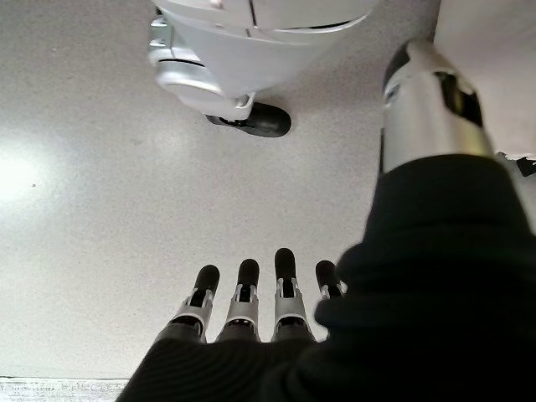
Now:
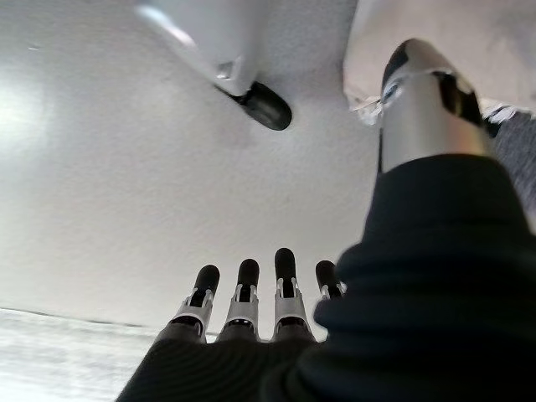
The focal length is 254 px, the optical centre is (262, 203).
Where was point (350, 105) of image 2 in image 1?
hidden
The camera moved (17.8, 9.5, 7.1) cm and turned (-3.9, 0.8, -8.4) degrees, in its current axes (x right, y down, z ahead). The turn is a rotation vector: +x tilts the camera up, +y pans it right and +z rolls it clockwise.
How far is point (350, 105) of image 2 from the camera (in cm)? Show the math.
Same point in image 1: hidden, so can't triangulate
Depth ≈ 48.0 cm
